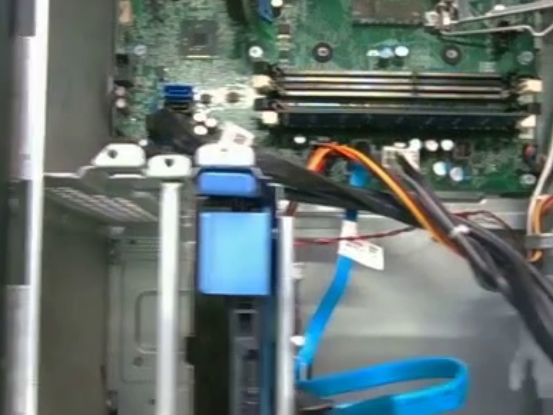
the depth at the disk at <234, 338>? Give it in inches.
7.1 inches

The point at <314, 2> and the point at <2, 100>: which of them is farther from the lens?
the point at <314, 2>

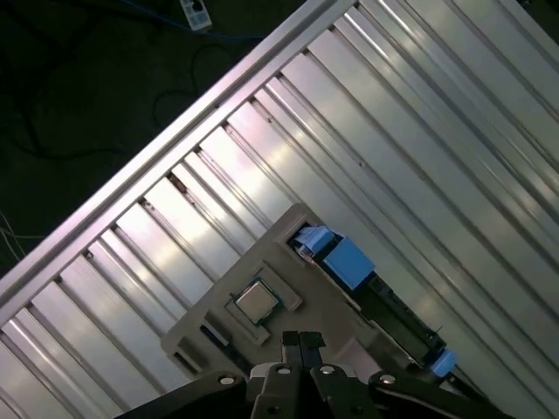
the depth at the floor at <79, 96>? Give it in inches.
47.2 inches

